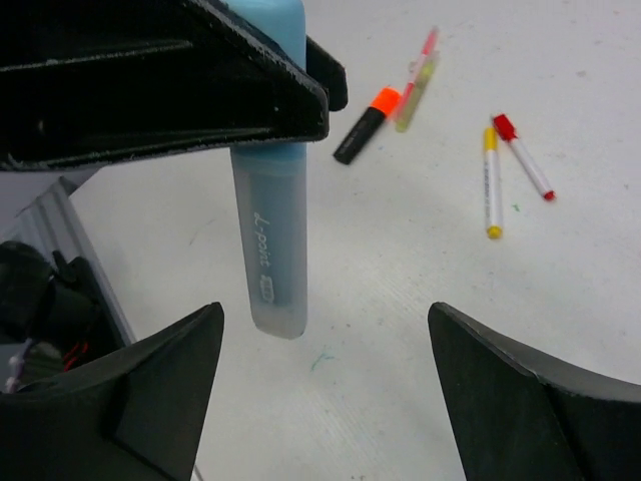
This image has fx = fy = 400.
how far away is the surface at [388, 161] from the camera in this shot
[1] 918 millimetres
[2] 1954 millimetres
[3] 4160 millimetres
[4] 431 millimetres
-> [4]
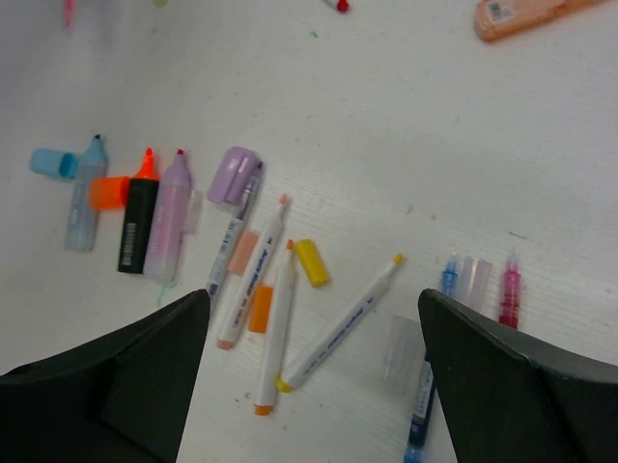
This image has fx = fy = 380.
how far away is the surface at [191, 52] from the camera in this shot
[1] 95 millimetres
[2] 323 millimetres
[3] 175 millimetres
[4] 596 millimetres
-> [2]
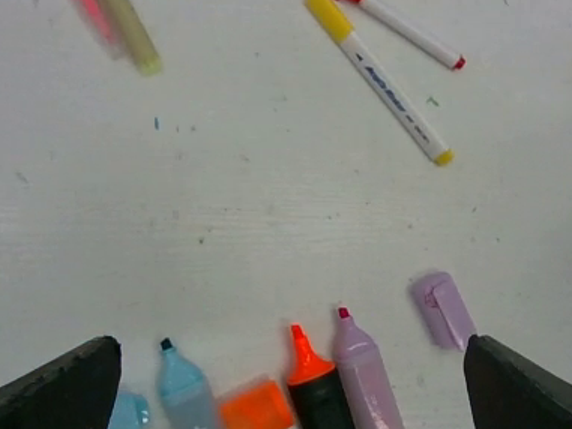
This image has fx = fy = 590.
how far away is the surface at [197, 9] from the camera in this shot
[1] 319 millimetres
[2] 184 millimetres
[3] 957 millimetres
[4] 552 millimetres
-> [1]
